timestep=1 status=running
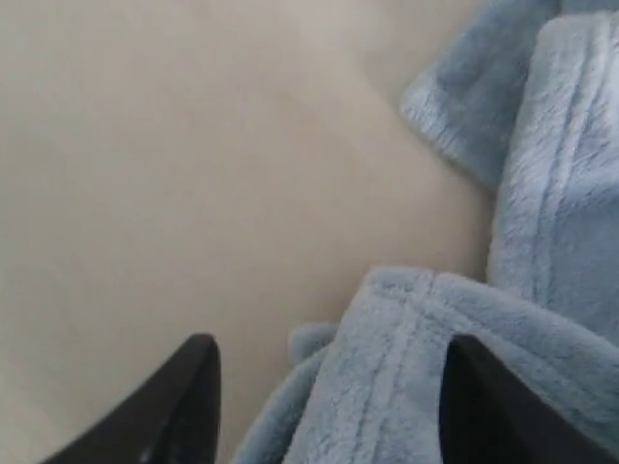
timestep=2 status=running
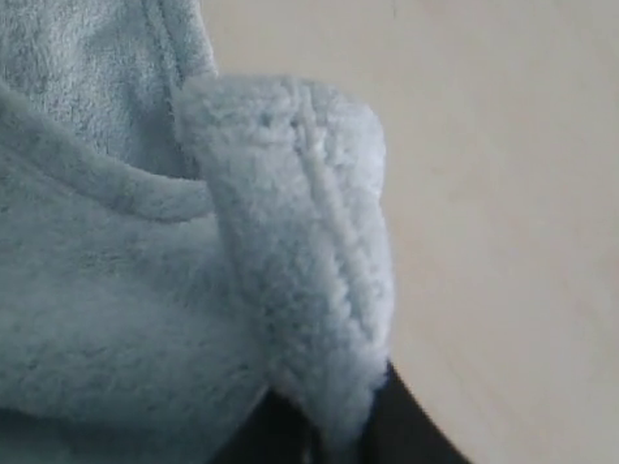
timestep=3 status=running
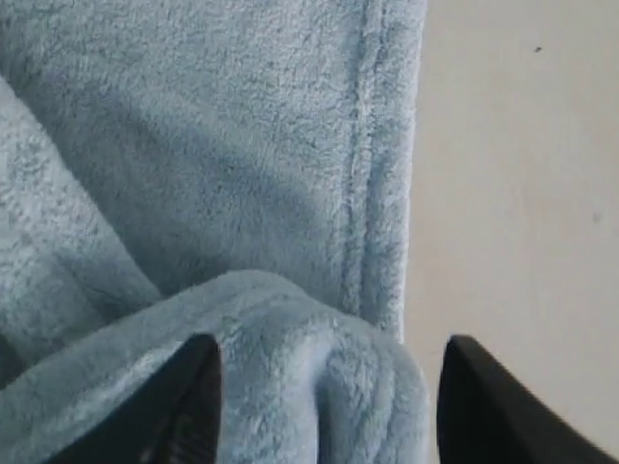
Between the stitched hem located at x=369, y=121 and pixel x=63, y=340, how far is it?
0.13 m
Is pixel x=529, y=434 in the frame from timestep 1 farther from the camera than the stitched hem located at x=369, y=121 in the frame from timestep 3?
no
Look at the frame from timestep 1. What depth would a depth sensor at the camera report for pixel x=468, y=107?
0.26 m
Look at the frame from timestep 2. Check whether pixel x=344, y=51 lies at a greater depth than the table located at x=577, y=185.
no
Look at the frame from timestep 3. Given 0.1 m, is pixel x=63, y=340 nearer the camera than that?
no
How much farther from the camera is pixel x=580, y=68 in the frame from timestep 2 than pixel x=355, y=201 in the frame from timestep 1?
0.13 m
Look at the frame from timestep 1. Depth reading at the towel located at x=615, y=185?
0.23 m
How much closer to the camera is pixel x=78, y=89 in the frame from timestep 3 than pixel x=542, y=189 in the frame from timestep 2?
0.15 m
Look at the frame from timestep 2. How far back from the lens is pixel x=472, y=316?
0.34 m
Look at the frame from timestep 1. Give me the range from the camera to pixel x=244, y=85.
0.26 m
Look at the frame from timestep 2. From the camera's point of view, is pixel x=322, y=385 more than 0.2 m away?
no
